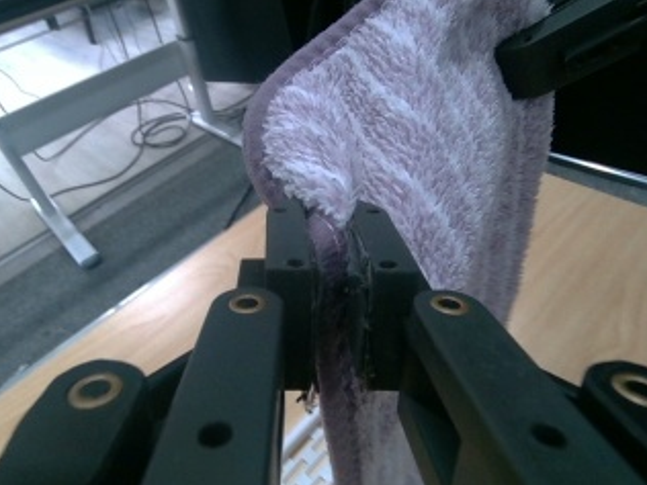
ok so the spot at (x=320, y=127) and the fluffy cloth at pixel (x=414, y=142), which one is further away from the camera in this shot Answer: The fluffy cloth at pixel (x=414, y=142).
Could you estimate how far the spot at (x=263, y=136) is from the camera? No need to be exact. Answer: 100 mm.
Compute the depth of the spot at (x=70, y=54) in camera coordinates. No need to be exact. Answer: 2139 mm.
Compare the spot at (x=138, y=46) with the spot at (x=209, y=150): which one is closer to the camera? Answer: The spot at (x=209, y=150).
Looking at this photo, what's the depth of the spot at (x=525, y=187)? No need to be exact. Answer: 181 mm.
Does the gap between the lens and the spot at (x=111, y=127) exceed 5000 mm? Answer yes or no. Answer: No.
